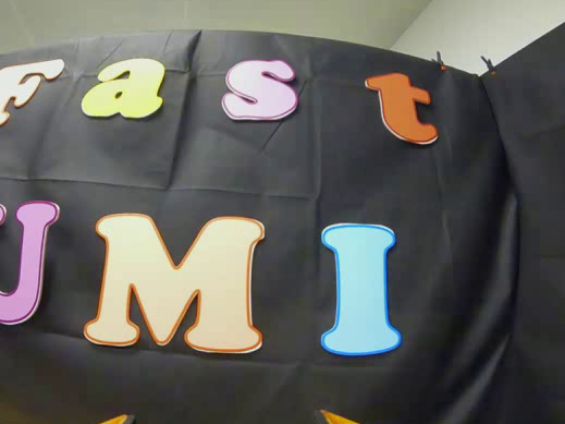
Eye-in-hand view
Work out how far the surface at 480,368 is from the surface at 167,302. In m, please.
roughly 0.771m
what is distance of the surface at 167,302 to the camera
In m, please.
roughly 0.627m
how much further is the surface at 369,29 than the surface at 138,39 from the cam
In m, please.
roughly 1.253m
